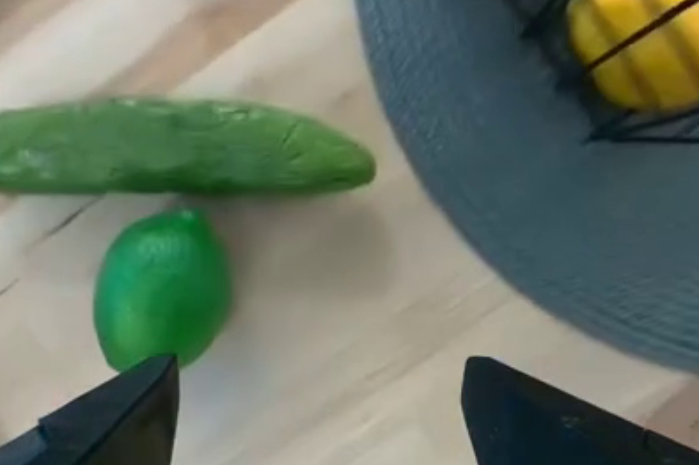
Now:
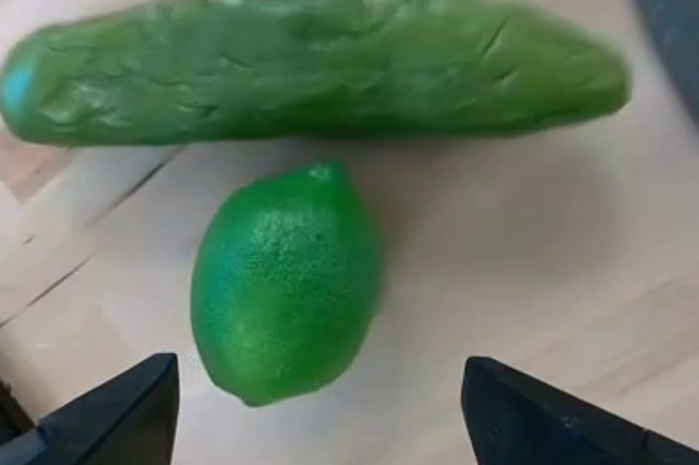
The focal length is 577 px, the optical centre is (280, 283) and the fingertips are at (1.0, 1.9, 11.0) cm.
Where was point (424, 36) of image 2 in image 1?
[248, 131]
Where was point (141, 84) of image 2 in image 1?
[68, 152]
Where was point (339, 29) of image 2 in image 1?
[197, 124]
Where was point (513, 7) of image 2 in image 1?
[302, 118]
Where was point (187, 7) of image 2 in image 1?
[100, 106]
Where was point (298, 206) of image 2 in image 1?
[170, 235]
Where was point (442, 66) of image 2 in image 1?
[259, 150]
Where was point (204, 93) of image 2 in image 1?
[111, 160]
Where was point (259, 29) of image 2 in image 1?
[147, 121]
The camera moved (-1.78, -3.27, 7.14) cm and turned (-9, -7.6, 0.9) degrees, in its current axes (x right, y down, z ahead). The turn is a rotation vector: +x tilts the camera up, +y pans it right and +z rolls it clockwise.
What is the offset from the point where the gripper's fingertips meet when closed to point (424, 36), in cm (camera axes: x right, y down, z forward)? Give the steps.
Match in image 1: (248, 131)
Lens distortion: small
Corrected for the turn = (248, 131) rotated by (9, 7.6, -0.9) degrees = (322, 29)
Shift in x = 322 - 424 = -102 px
Pixels from centre = 322 - 280 = 42 px
Depth = (focal length × move right - pixels from centre × move ahead) / shift = (577 × (-1.78) - 42 × 7.14) / (-102) = (-1027.06 - 299.88) / (-102) = -1326.94 / (-102) = 13.0 cm
Right of the camera = (x - centre x) × depth / focal length = (424 - 280) × 13.0 / 577 = 3.2 cm
Down from the camera = (y - centre y) × depth / focal length = (36 - 283) × 13.0 / 577 = -5.6 cm
From the fingertips = (right, down, depth) - fingertips = (3.2, -5.6, 13.0) - (1.0, 1.9, 11.0) = (2.2, -7.5, 2.0) cm
Between the fingers? no
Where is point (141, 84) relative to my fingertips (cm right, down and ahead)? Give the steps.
Match in image 1: (68, 152)
Lens distortion: small
Corrected for the turn = (68, 152) rotated by (9, 7.6, -0.9) degrees = (141, 63)
Shift in y = 63 - 84 = -21 px
Pixels from centre = 63 - 283 = -220 px
Depth = (focal length × move down - pixels from centre × move ahead) / shift = (577 × (-3.27) - (-220) × 7.14) / (-21) = (-1886.79 - (-1570.8)) / (-21) = -315.99 / (-21) = 15.0 cm
Right of the camera = (x - centre x) × depth / focal length = (141 - 280) × 15.0 / 577 = -3.6 cm
Down from the camera = (y - centre y) × depth / focal length = (84 - 283) × 15.0 / 577 = -5.2 cm
From the fingertips = (right, down, depth) - fingertips = (-3.6, -5.2, 15.0) - (1.0, 1.9, 11.0) = (-4.6, -7.1, 4.0) cm
Between the fingers? no
